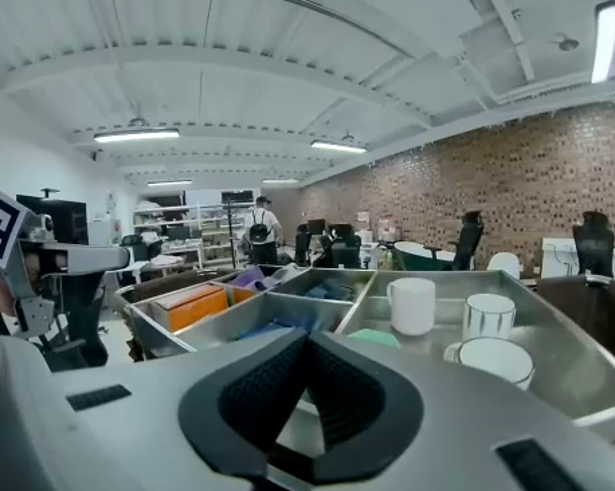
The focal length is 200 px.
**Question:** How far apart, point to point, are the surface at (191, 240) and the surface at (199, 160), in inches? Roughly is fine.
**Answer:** 84

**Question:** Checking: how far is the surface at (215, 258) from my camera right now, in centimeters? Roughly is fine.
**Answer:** 546

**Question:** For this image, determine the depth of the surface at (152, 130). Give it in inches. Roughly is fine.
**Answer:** 73

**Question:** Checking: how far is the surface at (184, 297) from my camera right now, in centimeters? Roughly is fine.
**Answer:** 42

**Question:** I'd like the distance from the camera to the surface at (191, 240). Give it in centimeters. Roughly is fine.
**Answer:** 488

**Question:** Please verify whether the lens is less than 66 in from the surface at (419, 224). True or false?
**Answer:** false

